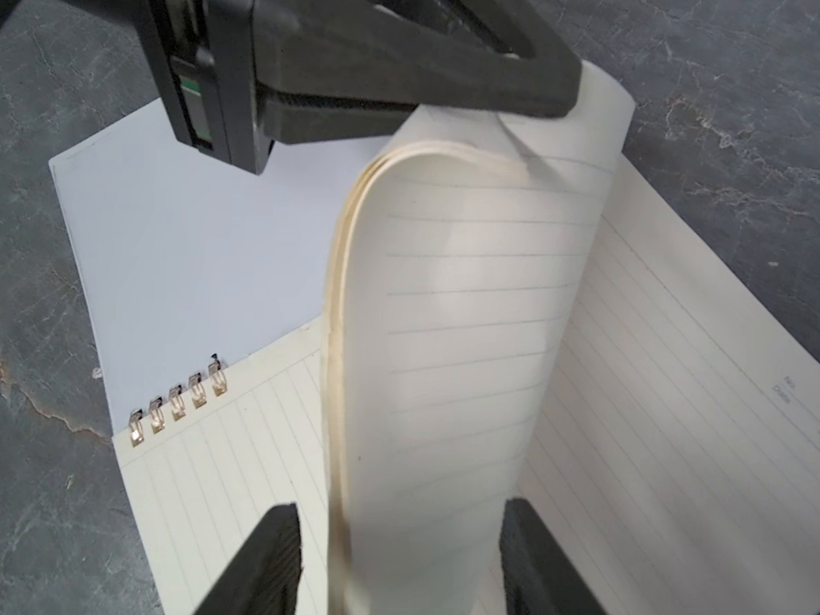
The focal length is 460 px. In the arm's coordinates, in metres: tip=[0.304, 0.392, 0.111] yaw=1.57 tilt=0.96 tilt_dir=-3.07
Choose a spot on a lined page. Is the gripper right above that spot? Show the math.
Lined page: pixel (719, 485)
Spot straight below the gripper: (425, 545)
Error right in the image ≈ 0.113 m
Error up in the image ≈ 0.020 m
Image right, in the arm's axes = (cos(yaw), sin(yaw)) = (cos(1.57), sin(1.57)) = (0.001, 1.000)
Image up, in the arm's axes = (-sin(yaw), cos(yaw)) = (-1.000, 0.001)
Move = error right · image right + error up · image up = 0.113 · (0.001, 1.000) + 0.020 · (-1.000, 0.001) = (-0.020, 0.113) m
Goal = tip + move = (0.304, 0.392) + (-0.020, 0.113) = (0.284, 0.505) m
Length of the move = √((-0.020)² + 0.113²) = 0.115 m
Lined up (within 0.02 m)? 0.115 ≥ 0.02, so no
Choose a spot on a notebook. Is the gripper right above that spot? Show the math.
Notebook: pixel (678, 453)
Spot straight below the gripper: (425, 545)
Error right in the image ≈ 0.101 m
Error up in the image ≈ 0.031 m
Image right, in the arm's axes = (cos(yaw), sin(yaw)) = (cos(1.57), sin(1.57)) = (0.001, 1.000)
Image up, in the arm's axes = (-sin(yaw), cos(yaw)) = (-1.000, 0.001)
Move = error right · image right + error up · image up = 0.101 · (0.001, 1.000) + 0.031 · (-1.000, 0.001) = (-0.031, 0.101) m
Goal = tip + move = (0.304, 0.392) + (-0.031, 0.101) = (0.273, 0.493) m
Length of the move = √((-0.031)² + 0.101²) = 0.106 m
Lined up (within 0.02 m)? 0.106 ≥ 0.02, so no
